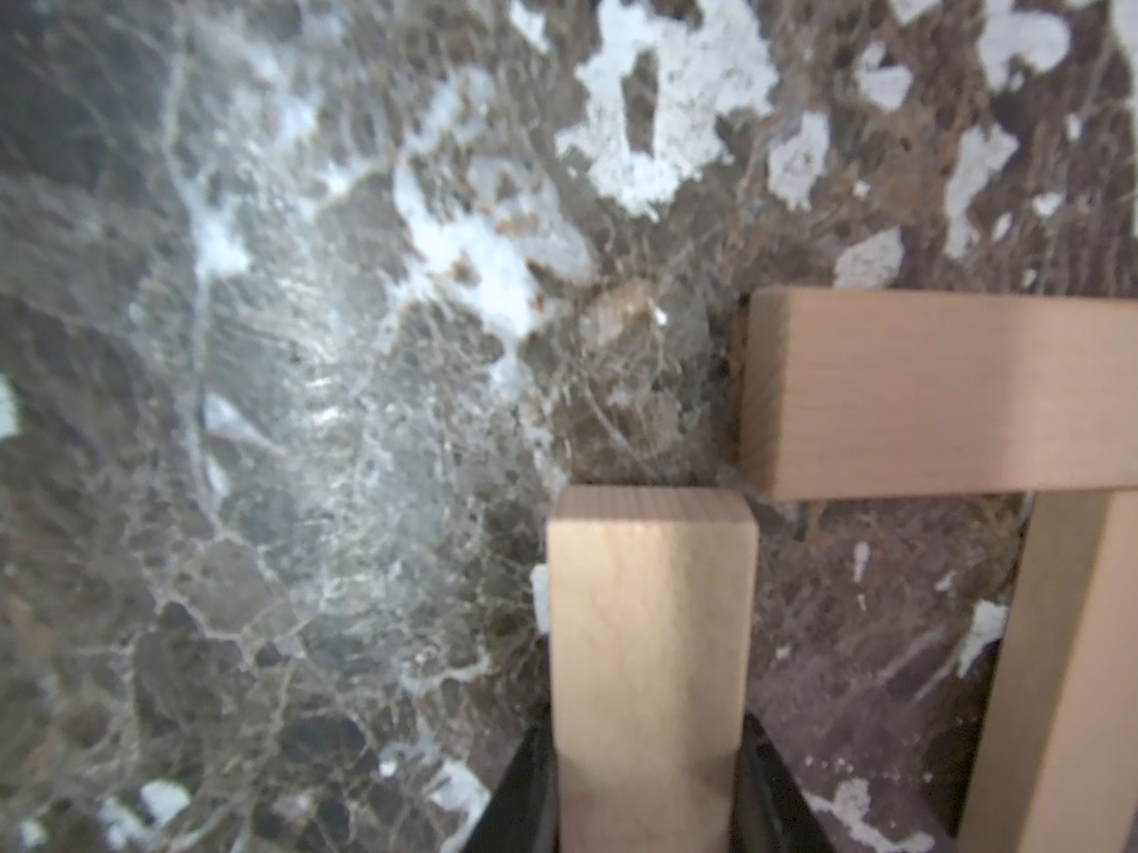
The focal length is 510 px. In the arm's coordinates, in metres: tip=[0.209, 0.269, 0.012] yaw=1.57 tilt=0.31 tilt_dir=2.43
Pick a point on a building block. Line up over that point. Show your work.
Building block: pixel (649, 613)
Going straight down, the gripper lands at: (645, 745)
Gap right in the image ≈ -0.003 m
Gap up in the image ≈ 0.033 m
Image right, in the arm's axes = (cos(yaw), sin(yaw)) = (cos(1.57), sin(1.57)) = (0.001, 1.000)
Image up, in the arm's axes = (-sin(yaw), cos(yaw)) = (-1.000, 0.001)
Move = gap right × image right + gap up × image up = -0.003 × (0.001, 1.000) + 0.033 × (-1.000, 0.001) = (-0.033, -0.003) m
Goal = tip + move = (0.209, 0.269) + (-0.033, -0.003) = (0.176, 0.266) m
Distance to move = √((-0.033)² + (-0.003)²) = 0.033 m
Already lined up (within 0.02 m)? 0.033 ≥ 0.02, so no
